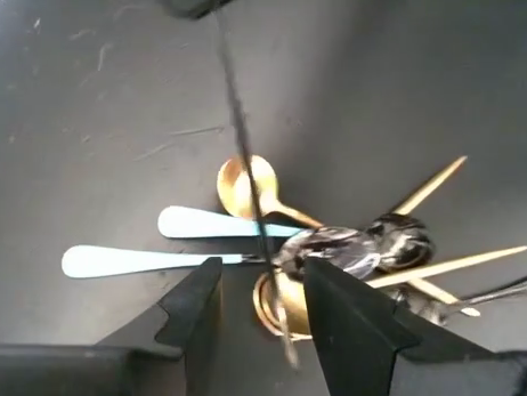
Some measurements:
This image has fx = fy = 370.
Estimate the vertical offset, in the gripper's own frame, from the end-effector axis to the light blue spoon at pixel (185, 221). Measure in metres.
Down: 0.026 metres
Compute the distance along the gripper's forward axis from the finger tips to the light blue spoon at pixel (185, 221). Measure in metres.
0.104 metres
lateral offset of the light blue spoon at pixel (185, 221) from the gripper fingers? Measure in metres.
Left: 0.035 metres
